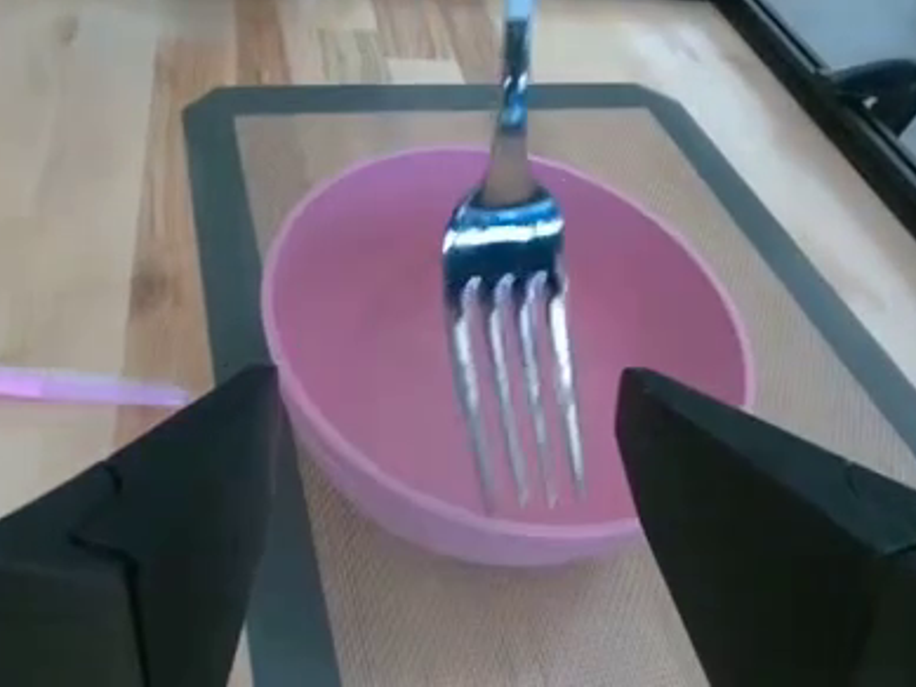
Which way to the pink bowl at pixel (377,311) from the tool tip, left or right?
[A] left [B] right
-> A
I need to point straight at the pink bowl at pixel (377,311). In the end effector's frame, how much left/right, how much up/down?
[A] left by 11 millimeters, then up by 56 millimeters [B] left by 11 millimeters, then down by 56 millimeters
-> B
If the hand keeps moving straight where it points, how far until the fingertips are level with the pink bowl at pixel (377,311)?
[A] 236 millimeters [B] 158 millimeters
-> B
